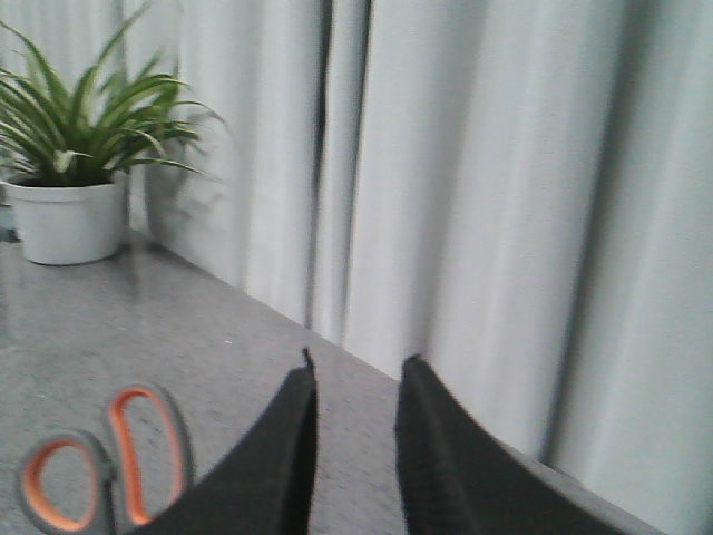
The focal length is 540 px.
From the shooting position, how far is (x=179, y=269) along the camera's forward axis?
88.9cm

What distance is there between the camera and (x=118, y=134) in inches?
33.13

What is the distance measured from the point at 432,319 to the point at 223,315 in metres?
0.296

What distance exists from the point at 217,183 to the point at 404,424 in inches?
30.15

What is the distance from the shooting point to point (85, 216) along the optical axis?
0.850 metres

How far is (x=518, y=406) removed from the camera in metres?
0.488

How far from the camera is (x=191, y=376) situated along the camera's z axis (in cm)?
58.6

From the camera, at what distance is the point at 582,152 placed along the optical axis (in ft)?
1.373

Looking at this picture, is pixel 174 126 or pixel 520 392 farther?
pixel 174 126

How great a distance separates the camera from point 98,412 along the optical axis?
517mm

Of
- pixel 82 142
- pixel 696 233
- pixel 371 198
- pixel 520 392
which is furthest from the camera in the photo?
pixel 82 142

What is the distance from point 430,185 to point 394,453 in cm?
25.6

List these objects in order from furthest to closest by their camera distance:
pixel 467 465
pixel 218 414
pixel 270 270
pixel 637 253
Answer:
pixel 270 270, pixel 218 414, pixel 637 253, pixel 467 465

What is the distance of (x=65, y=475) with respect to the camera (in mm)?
437

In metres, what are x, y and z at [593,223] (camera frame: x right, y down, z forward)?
(0.188, -0.026, 0.443)

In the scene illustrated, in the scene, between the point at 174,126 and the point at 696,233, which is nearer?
the point at 696,233

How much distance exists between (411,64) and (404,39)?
0.077 feet

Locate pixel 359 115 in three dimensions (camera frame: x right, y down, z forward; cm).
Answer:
(-0.2, -15.4, 59.9)

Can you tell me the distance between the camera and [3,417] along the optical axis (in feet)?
1.647

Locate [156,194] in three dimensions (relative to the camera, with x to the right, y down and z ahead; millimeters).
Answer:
(-358, -108, 960)

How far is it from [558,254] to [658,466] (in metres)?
0.174

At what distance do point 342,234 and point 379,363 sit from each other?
15.4 centimetres

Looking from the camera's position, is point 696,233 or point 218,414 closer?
point 696,233
